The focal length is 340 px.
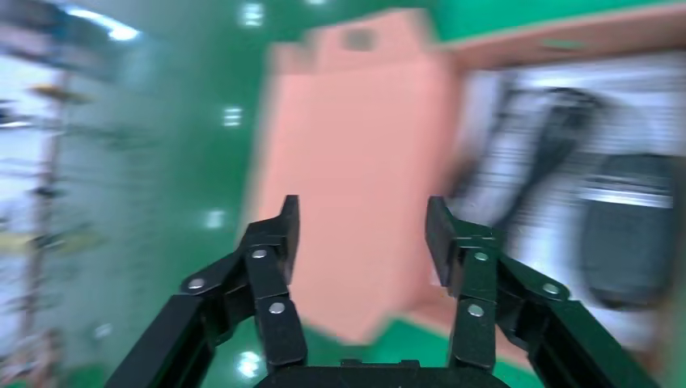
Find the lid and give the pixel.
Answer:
(356,153)

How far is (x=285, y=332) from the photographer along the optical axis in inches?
3.38
